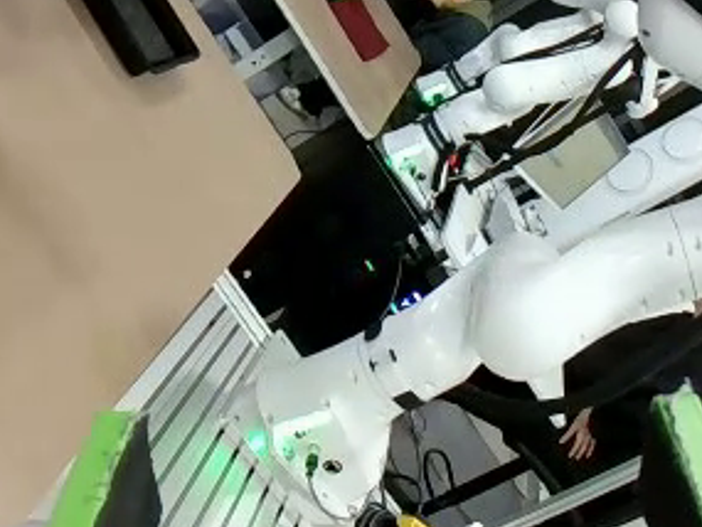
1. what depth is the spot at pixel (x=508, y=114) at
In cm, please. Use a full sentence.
The spot at pixel (x=508, y=114) is at a depth of 202.9cm.
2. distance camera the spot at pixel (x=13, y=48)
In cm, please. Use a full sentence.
Looking through the camera, the spot at pixel (x=13, y=48) is about 73.0cm away.
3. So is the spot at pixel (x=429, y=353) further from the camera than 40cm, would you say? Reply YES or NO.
YES
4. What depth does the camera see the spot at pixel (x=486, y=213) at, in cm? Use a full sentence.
Seen from the camera, the spot at pixel (x=486, y=213) lies at a depth of 257.1cm.
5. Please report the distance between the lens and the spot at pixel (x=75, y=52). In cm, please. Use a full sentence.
In this image, the depth of the spot at pixel (x=75, y=52) is roughly 81.9cm.
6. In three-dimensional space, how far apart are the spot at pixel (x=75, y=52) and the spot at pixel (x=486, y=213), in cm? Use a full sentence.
From the spot at pixel (x=75, y=52) to the spot at pixel (x=486, y=213) it is 187.4cm.
